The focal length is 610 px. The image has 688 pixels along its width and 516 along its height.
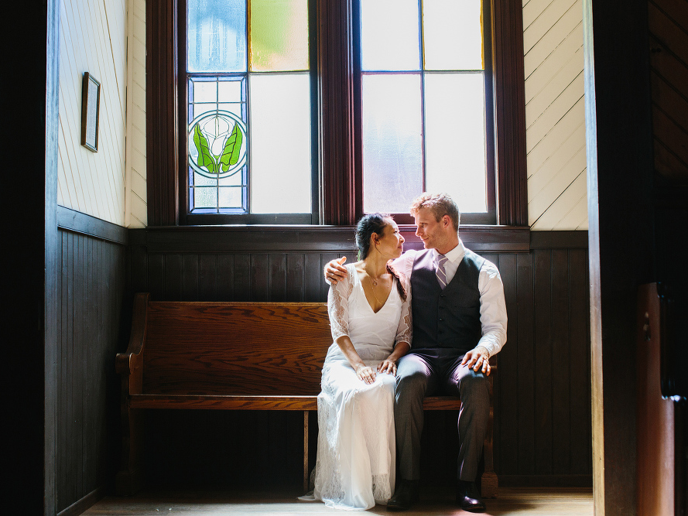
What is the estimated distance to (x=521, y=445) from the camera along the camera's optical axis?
3.44 metres

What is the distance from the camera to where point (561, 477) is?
11.2 feet

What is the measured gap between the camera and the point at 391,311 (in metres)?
3.17

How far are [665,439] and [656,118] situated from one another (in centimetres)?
112

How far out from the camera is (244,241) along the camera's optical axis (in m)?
3.50

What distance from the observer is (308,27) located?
12.0ft

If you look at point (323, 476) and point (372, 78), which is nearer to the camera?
point (323, 476)

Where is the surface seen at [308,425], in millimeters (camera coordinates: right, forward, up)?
(-188, 3208, -880)

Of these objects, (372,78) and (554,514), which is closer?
(554,514)

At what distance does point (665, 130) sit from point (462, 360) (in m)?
1.37

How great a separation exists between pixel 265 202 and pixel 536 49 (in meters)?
1.81

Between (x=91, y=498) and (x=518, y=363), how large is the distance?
2330 millimetres

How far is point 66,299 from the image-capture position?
2596 mm

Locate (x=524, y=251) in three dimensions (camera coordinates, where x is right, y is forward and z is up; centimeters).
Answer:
(103, 350, 4)

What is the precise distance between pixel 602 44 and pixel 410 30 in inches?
66.7

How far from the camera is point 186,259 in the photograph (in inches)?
138

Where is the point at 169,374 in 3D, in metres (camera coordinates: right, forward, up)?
(-0.96, 3.34, -0.64)

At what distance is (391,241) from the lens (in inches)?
126

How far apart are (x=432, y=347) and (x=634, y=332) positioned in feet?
3.81

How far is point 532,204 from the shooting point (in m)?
3.55

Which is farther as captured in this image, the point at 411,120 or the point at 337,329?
the point at 411,120
